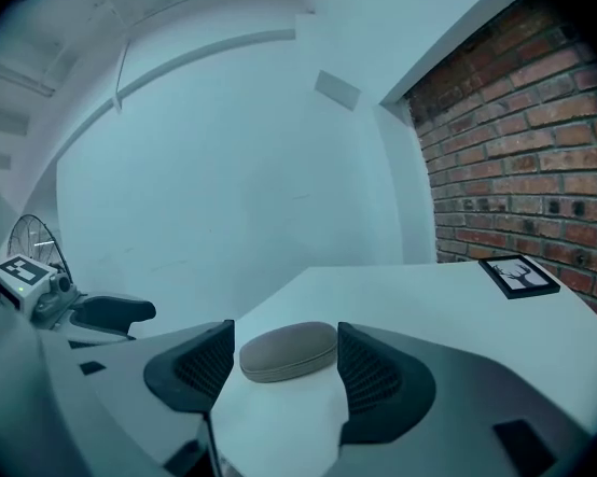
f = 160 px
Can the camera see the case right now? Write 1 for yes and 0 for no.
1
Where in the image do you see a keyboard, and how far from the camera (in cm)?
This image doesn't seem to have a keyboard in it.
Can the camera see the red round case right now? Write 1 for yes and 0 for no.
0
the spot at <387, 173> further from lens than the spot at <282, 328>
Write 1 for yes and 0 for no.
1
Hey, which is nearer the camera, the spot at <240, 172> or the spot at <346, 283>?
the spot at <346, 283>
